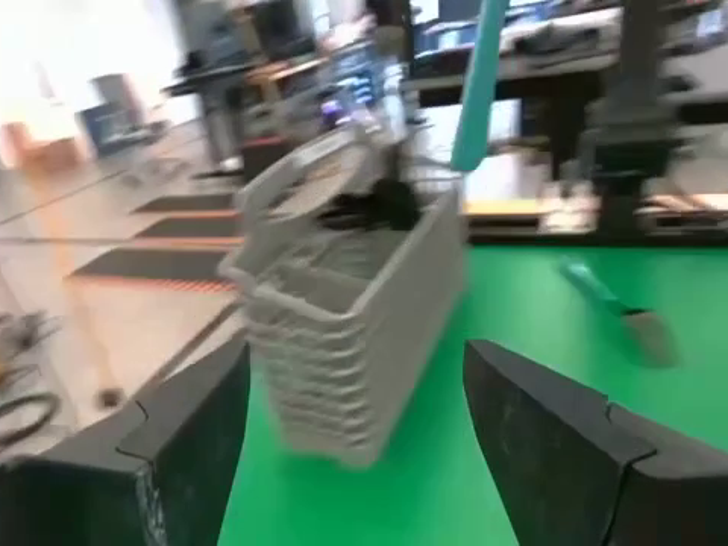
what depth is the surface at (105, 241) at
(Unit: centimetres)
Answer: The surface at (105, 241) is at a depth of 356.6 centimetres.
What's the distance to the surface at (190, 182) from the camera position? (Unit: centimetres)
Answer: The camera sees the surface at (190, 182) at a depth of 464.4 centimetres.
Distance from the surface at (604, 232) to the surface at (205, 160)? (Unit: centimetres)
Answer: The Euclidean distance from the surface at (205, 160) to the surface at (604, 232) measures 490.6 centimetres.
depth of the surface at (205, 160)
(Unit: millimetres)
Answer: In camera coordinates, the surface at (205, 160) has a depth of 4978 millimetres.
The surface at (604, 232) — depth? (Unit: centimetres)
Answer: The distance from the camera to the surface at (604, 232) is 61.1 centimetres.
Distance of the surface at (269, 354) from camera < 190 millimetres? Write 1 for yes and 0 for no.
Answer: 0
